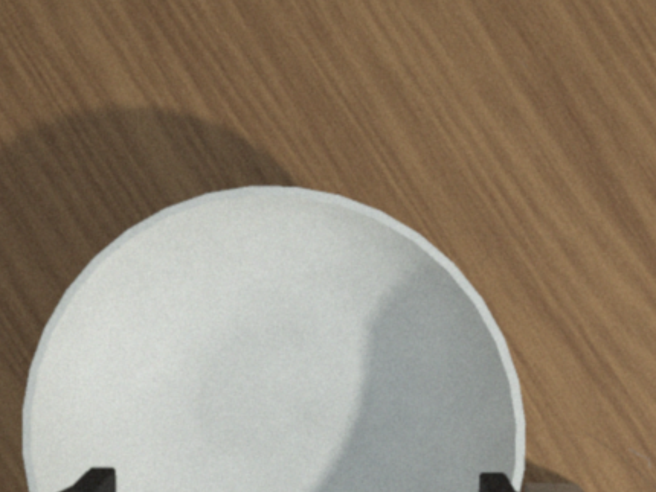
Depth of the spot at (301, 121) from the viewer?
Approx. 276 millimeters.
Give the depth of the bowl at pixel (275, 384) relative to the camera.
Approx. 274 millimeters.
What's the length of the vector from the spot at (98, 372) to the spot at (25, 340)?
Approx. 47 millimeters.
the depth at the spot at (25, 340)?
Approx. 285 millimeters.
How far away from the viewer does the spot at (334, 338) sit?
Approx. 273 millimeters.
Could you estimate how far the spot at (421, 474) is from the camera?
Approx. 263 millimeters.
